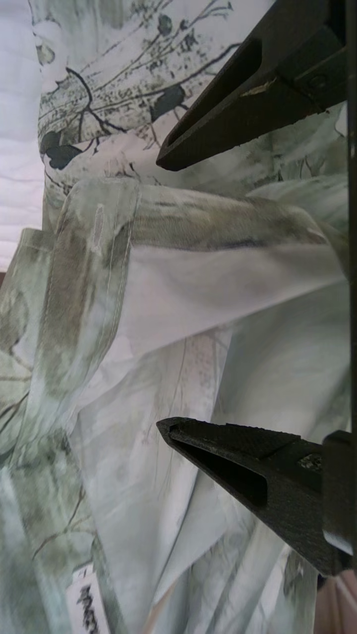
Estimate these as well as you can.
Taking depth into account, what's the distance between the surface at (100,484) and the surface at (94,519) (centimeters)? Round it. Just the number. 2
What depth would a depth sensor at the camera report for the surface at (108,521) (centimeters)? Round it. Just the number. 17
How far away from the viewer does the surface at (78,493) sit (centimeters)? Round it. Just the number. 17
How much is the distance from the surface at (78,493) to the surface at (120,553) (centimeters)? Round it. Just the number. 4
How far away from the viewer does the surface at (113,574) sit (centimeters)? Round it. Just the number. 17
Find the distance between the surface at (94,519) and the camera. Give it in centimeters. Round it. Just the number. 18
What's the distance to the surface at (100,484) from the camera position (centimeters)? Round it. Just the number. 17
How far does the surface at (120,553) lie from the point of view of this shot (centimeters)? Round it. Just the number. 17
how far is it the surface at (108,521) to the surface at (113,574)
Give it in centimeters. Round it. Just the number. 3
